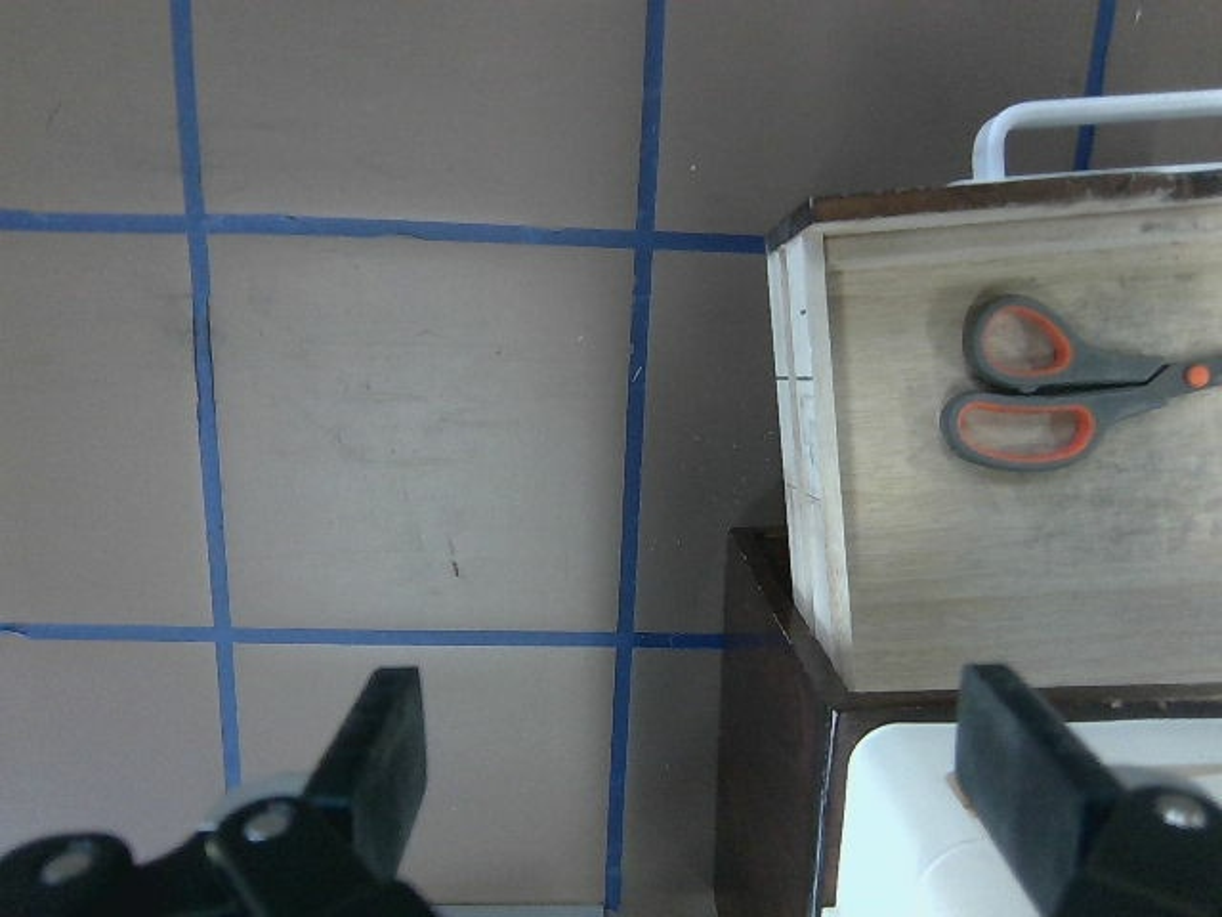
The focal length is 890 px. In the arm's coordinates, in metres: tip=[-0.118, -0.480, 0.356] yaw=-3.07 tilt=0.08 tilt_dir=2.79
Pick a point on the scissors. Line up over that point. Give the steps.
Scissors: at (1072, 390)
Where the gripper would land: (617, 377)
Offset right in the image ≈ 0.202 m
Offset up in the image ≈ 0.005 m
Image right, in the arm's axes = (cos(yaw), sin(yaw)) = (cos(-3.07), sin(-3.07)) = (-0.997, -0.072)
Image up, in the arm's axes = (-sin(yaw), cos(yaw)) = (0.072, -0.997)
Move = offset right * image right + offset up * image up = 0.202 * (-0.997, -0.072) + 0.005 * (0.072, -0.997) = (-0.201, -0.020) m
Target = tip + move = (-0.118, -0.480) + (-0.201, -0.020) = (-0.319, -0.500) m
Length of the move = sqrt((-0.201)^2 + (-0.020)^2) = 0.202 m
Lined up before moving (within 0.02 m)? 0.202 >= 0.02, so no
